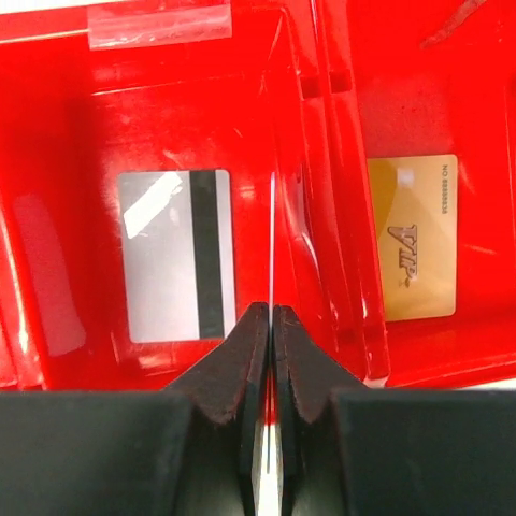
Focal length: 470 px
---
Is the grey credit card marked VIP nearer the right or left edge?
left
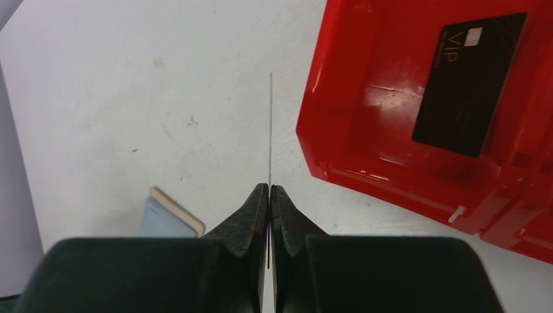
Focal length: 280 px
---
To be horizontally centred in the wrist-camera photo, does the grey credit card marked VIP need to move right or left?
left
